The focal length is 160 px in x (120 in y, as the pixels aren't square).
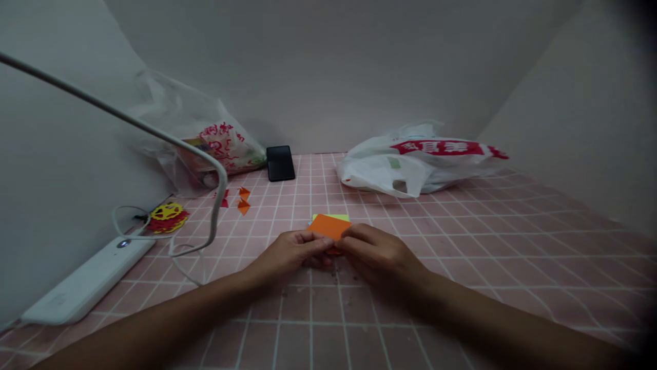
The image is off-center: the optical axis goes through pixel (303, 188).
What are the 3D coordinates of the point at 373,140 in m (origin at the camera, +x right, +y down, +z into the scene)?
(0.204, -0.185, 0.469)

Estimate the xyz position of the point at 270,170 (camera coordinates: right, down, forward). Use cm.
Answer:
(-10.1, -7.2, 48.5)

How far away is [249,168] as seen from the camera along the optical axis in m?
0.50

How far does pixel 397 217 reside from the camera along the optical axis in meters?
0.32

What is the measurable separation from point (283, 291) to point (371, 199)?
0.29m

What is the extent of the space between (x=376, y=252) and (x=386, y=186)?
0.591 feet

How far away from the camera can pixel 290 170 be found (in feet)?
1.57

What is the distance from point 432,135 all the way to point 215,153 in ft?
2.04

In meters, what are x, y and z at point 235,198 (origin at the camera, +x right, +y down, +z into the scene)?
(-0.177, 0.036, 0.415)

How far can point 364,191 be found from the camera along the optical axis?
399 millimetres

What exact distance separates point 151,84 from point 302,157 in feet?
1.40

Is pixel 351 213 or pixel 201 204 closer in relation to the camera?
pixel 351 213

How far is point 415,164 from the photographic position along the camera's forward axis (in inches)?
12.31

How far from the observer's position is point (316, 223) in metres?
0.31

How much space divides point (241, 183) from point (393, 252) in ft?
1.43

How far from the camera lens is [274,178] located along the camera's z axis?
466mm

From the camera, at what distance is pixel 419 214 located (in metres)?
0.32

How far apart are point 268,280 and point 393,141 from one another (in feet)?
1.58

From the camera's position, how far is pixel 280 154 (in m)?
0.51
